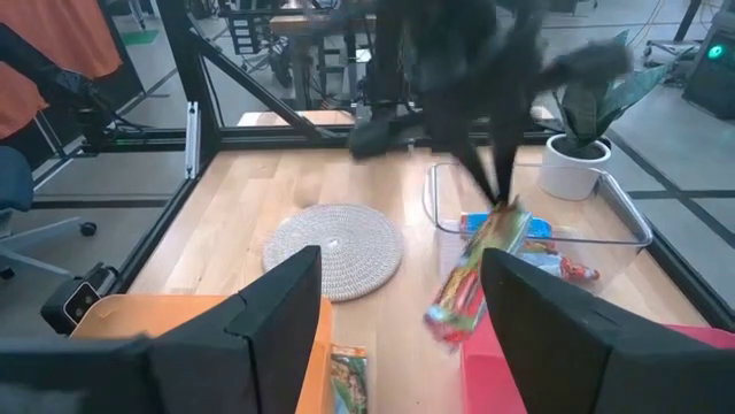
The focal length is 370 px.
Input: Can you tell how far the point at (258, 85) is from the camera in metres? A rough figure will do.
Output: 0.7 meters
Input: Which one is less deep in the scene, the point at (705, 21) or the point at (617, 124)?
Output: the point at (617, 124)
Input: What is the distance between the point at (159, 189) and the point at (705, 21), measured point to point in metres? A rough figure will do.
Output: 4.7 meters
Input: Is distance camera to the point at (159, 189) smaller than 3 meters?
Output: yes
